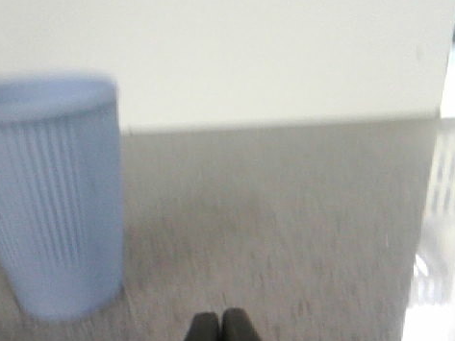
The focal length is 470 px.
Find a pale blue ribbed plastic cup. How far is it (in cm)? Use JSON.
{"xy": [33, 141], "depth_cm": 19.4}
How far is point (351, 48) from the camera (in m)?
0.545
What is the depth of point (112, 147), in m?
0.225
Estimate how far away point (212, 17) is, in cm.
52.1
